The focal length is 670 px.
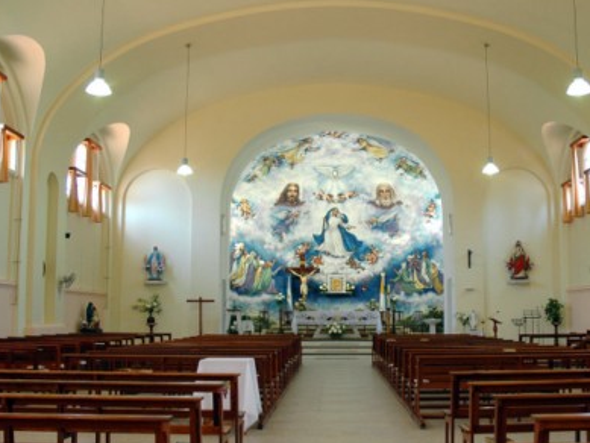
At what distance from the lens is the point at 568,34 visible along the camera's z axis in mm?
11790

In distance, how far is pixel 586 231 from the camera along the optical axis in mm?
15997

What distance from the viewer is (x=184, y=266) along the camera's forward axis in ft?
59.8

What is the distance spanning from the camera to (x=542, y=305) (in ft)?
56.5

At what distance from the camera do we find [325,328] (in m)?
20.1

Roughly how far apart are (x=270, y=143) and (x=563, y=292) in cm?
907

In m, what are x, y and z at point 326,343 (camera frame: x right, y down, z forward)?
(0.87, 3.33, 18.16)

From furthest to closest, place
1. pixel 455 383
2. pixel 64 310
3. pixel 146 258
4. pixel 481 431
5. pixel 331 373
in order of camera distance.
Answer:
pixel 146 258, pixel 64 310, pixel 331 373, pixel 455 383, pixel 481 431

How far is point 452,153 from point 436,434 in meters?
12.8

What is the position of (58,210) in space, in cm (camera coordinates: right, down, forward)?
(-511, -24, 1495)

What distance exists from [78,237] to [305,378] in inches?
312

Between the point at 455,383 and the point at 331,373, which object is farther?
the point at 331,373

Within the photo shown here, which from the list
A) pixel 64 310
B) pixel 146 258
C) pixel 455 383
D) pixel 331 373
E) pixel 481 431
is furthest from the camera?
pixel 146 258

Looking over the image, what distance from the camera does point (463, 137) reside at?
1801 cm

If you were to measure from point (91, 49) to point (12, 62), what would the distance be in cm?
141

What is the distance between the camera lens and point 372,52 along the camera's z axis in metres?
15.8

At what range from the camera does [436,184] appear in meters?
20.3

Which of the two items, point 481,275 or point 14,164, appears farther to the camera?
point 481,275

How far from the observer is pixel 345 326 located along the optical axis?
20.2m

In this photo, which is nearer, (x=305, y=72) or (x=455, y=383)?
(x=455, y=383)

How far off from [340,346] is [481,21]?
29.3 feet

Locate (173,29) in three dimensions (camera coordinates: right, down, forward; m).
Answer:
(-2.32, -3.69, 13.23)

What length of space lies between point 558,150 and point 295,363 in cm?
961
